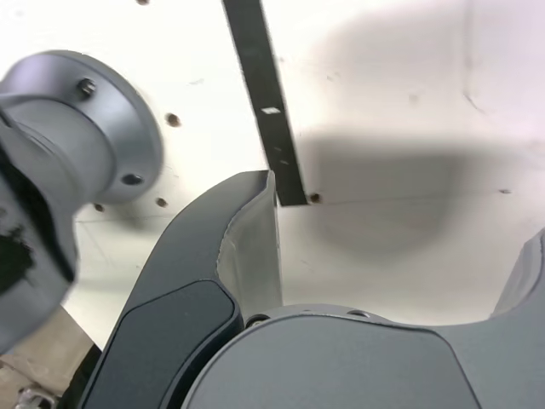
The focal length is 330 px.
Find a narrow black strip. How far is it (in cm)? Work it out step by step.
Pixel: (263, 95)
Opposite edges: (252, 105), (282, 97)
Apparent span = √((282 − 252)² + (105 − 97)²) = 31 px
Real span ≈ 1.8 cm
Depth = focal length × real span ÷ apparent span = 330 × 1.8 ÷ 31 = 19.2 cm
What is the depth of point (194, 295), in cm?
7.2
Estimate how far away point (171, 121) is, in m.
0.208
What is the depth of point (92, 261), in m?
0.312
